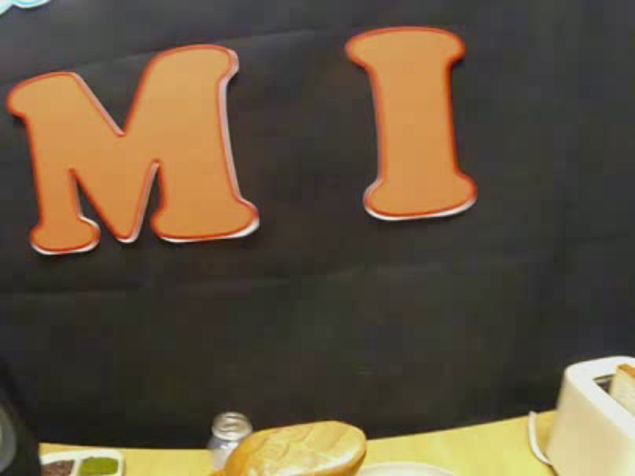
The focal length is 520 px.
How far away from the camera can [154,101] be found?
67.4cm

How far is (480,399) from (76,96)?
0.84 m

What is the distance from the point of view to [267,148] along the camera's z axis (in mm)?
696

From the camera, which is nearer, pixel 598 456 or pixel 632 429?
pixel 632 429

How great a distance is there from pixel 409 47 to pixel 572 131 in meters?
0.29

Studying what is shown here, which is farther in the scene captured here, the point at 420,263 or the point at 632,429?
the point at 420,263

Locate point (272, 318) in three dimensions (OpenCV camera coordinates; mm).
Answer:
(-66, 137, 746)

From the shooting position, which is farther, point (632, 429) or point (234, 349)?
point (234, 349)

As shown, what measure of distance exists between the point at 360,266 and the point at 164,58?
448 millimetres

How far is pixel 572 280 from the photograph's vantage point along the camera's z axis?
2.410 feet

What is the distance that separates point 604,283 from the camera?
2.411ft

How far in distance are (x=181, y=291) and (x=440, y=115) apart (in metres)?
0.48

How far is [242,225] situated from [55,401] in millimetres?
514

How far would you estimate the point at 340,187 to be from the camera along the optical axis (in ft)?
2.33

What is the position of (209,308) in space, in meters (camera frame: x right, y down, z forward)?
(-0.162, 0.122, 0.742)

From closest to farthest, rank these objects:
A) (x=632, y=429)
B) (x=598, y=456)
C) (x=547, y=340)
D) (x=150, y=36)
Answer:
1. (x=632, y=429)
2. (x=598, y=456)
3. (x=150, y=36)
4. (x=547, y=340)

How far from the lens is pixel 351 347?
2.477 ft

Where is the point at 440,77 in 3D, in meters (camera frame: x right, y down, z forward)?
(0.182, -0.260, 0.679)

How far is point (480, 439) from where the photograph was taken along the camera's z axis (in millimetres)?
692

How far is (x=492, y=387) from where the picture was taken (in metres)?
0.77

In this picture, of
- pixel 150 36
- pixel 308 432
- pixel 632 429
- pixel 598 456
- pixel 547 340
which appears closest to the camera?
pixel 308 432

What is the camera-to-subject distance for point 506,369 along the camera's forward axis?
762mm

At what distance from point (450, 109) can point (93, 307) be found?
0.65 metres
